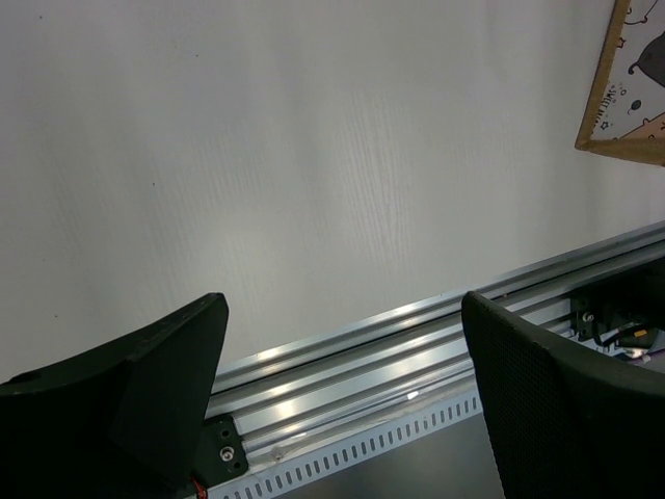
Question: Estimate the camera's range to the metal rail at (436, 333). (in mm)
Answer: 445 millimetres

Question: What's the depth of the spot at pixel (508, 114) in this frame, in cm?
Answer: 40.1 centimetres

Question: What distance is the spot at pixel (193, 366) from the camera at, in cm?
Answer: 11.8 centimetres

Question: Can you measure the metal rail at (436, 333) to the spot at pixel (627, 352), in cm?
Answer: 29.2 centimetres

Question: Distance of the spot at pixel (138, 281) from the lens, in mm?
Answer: 337 millimetres

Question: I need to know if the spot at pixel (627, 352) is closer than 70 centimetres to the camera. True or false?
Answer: true

